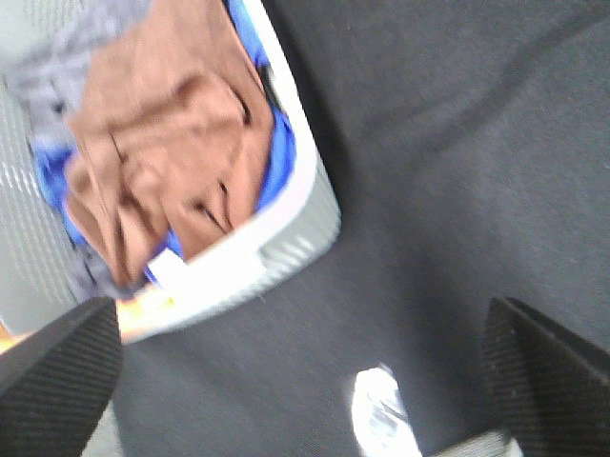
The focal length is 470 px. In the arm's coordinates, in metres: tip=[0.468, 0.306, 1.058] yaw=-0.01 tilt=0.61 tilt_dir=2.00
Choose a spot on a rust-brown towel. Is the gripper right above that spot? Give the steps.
Rust-brown towel: at (163, 143)
Going straight down, the gripper lands at: (396, 307)
Error right in the image ≈ -0.196 m
Error up in the image ≈ 0.142 m
Image right, in the arm's axes = (cos(yaw), sin(yaw)) = (cos(-0.01), sin(-0.01)) = (1.000, -0.010)
Image up, in the arm's axes = (-sin(yaw), cos(yaw)) = (0.010, 1.000)
Move = error right × image right + error up × image up = -0.196 × (1.000, -0.010) + 0.142 × (0.010, 1.000) = (-0.195, 0.144) m
Goal = tip + move = (0.468, 0.306) + (-0.195, 0.144) = (0.273, 0.450) m
Length of the move = √((-0.195)² + 0.144²) = 0.242 m
Lined up (within 0.02 m)? 0.242 ≥ 0.02, so no
